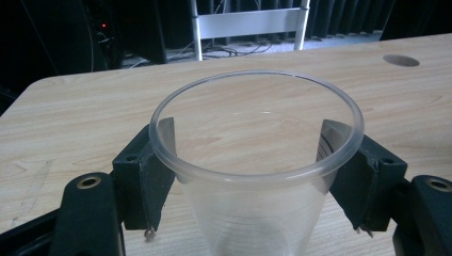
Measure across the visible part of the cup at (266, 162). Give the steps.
True size: about 5.2 cm
Edges: (163, 161), (342, 164)
Apparent size = sqrt((342 - 163)^2 + (164 - 161)^2) = 179 px
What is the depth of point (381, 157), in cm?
7.3
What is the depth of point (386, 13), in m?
2.06
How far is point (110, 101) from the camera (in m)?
0.28
